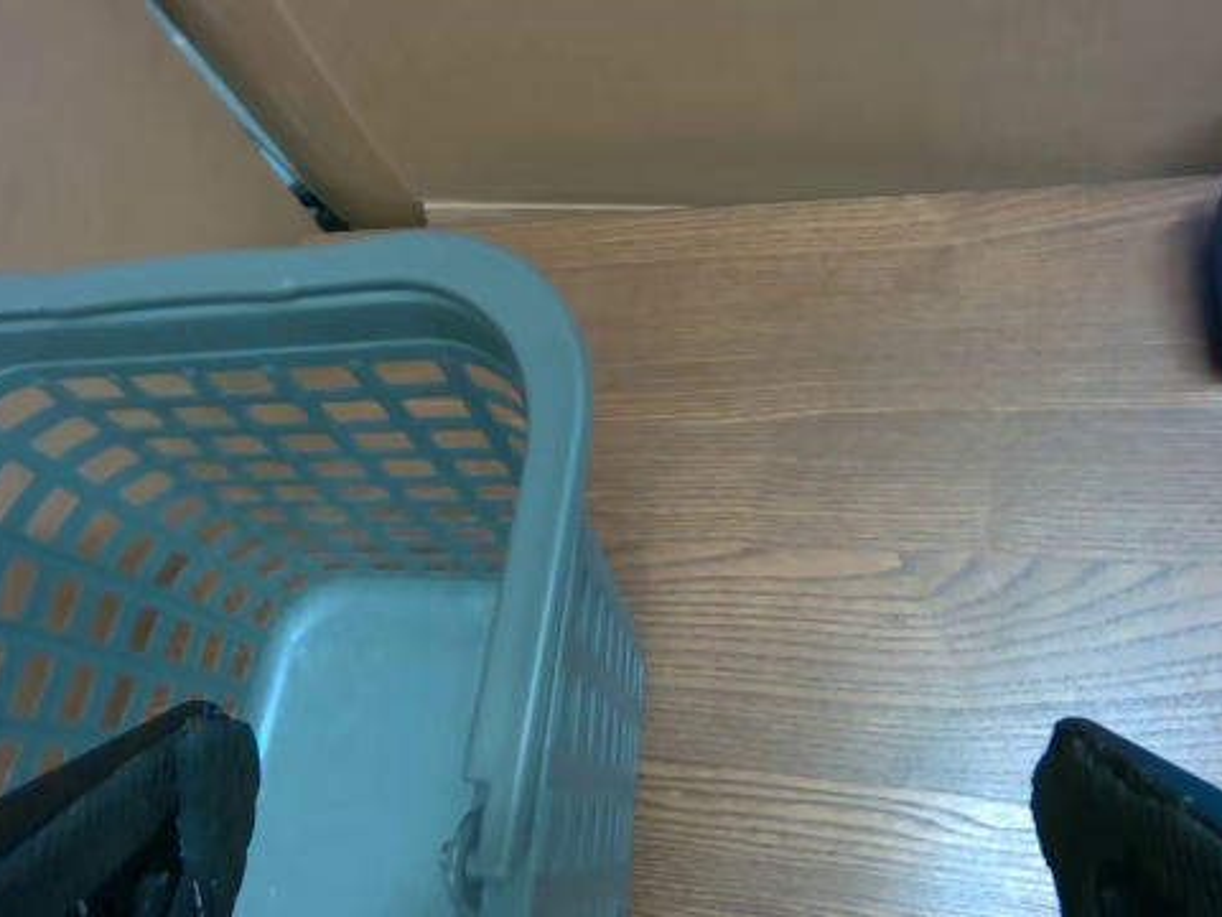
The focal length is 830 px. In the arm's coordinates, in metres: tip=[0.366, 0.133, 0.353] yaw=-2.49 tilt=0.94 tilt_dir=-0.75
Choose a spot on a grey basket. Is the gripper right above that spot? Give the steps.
Grey basket: pixel (202, 480)
Where the gripper would land: (795, 849)
Error right in the image ≈ -0.251 m
Error up in the image ≈ 0.152 m
Image right, in the arm's axes = (cos(yaw), sin(yaw)) = (cos(-2.49), sin(-2.49)) = (-0.795, -0.606)
Image up, in the arm's axes = (-sin(yaw), cos(yaw)) = (0.606, -0.795)
Move = error right × image right + error up × image up = -0.251 × (-0.795, -0.606) + 0.152 × (0.606, -0.795) = (0.292, 0.031) m
Goal = tip + move = (0.366, 0.133) + (0.292, 0.031) = (0.658, 0.164) m
Distance to move = √(0.292² + 0.031²) = 0.294 m
Lined up (within 0.02 m)? 0.294 ≥ 0.02, so no
